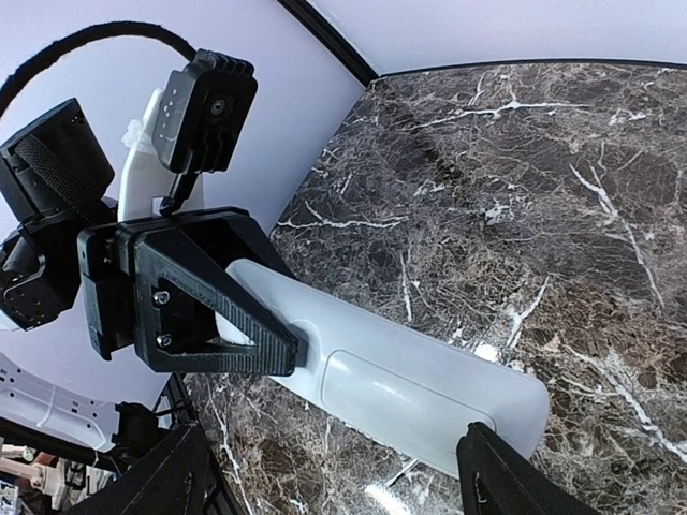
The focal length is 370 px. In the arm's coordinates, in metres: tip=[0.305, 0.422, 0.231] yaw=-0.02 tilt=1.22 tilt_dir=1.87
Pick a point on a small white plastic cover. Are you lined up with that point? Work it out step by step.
Small white plastic cover: pixel (411, 391)
Where the gripper would land if lowered straight down: (393, 453)
Gap right in the image ≈ 0.016 m
Gap up in the image ≈ 0.017 m
Image right, in the arm's axes = (cos(yaw), sin(yaw)) = (cos(-0.02), sin(-0.02)) = (1.000, -0.020)
Image up, in the arm's axes = (-sin(yaw), cos(yaw)) = (0.020, 1.000)
Move = gap right * image right + gap up * image up = 0.016 * (1.000, -0.020) + 0.017 * (0.020, 1.000) = (0.016, 0.017) m
Goal = tip + move = (0.305, 0.422) + (0.016, 0.017) = (0.321, 0.439) m
Distance to move = sqrt(0.016^2 + 0.017^2) = 0.023 m
Lined up (within 0.02 m)? 0.023 >= 0.02, so no
